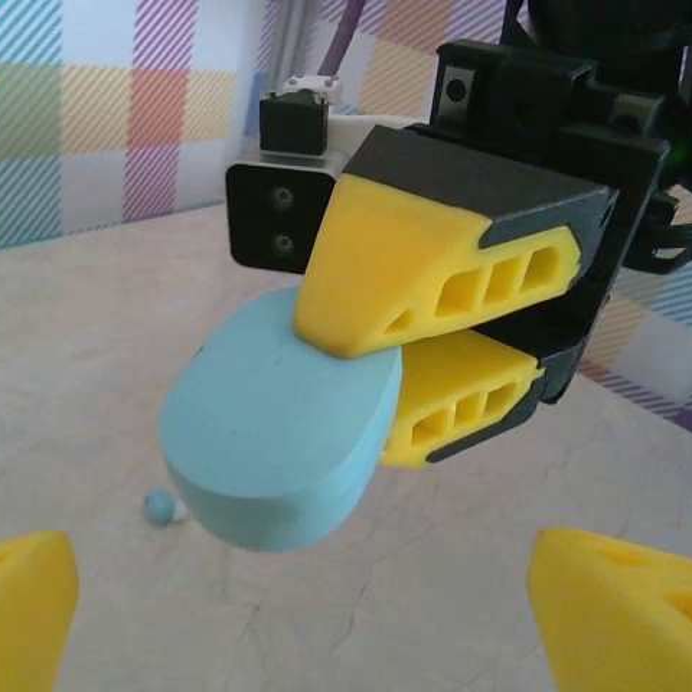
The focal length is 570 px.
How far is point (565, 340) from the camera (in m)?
0.154
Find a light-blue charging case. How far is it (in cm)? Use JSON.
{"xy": [274, 426], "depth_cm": 9.9}
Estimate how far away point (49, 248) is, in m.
0.578
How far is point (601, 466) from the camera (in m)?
0.498
